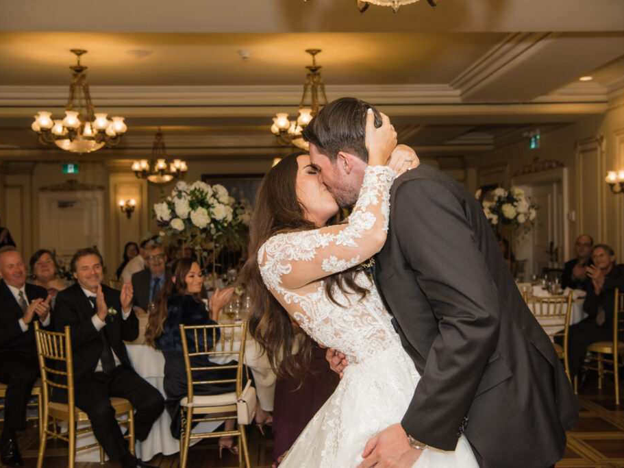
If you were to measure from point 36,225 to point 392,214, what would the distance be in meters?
15.5

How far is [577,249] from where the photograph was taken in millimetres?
7916

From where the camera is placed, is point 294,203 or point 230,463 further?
point 230,463

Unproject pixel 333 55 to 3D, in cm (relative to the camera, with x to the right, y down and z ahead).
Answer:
(24, -201, 690)

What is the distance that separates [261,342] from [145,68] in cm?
591

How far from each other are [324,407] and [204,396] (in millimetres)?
2531

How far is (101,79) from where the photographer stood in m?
7.73

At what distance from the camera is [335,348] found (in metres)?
1.88

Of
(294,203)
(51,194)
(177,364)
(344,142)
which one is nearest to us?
(344,142)

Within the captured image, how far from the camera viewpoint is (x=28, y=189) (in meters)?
15.2

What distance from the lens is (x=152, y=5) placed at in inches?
177

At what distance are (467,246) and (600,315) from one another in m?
5.23

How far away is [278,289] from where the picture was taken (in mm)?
1814

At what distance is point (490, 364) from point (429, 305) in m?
0.20

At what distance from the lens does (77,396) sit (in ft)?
13.6

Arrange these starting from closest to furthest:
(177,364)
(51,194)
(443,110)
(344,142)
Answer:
(344,142) < (177,364) < (443,110) < (51,194)

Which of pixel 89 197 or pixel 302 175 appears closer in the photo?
pixel 302 175

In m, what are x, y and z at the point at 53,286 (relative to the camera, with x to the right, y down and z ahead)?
(-2.55, 0.51, 6.02)

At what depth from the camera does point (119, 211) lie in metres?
15.6

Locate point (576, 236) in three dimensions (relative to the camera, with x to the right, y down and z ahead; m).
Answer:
(4.19, 0.04, 9.71)

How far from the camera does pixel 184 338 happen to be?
159 inches

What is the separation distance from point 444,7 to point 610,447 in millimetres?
3498

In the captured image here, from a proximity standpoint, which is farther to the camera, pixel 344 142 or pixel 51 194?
pixel 51 194
